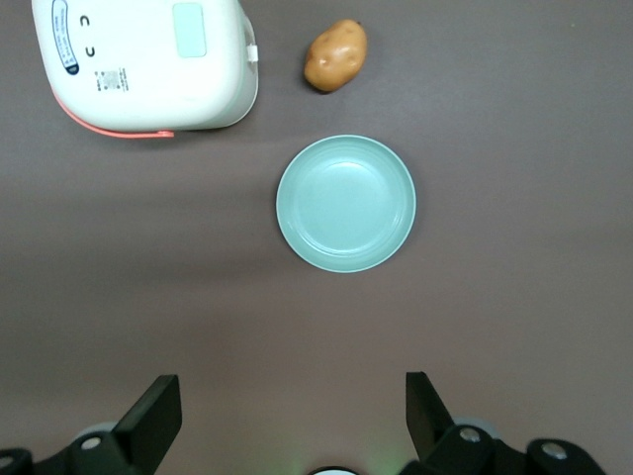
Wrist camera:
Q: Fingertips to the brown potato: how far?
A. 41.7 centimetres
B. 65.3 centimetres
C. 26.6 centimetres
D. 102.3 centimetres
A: A
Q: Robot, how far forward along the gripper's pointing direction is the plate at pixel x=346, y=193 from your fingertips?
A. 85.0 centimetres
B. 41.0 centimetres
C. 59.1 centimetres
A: B
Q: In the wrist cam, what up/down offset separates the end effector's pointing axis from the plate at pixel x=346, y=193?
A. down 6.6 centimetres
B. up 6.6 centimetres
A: B
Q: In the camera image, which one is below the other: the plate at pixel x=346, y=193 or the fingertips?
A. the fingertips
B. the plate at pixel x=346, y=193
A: A
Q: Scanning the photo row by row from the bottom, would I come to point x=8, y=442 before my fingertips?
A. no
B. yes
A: B
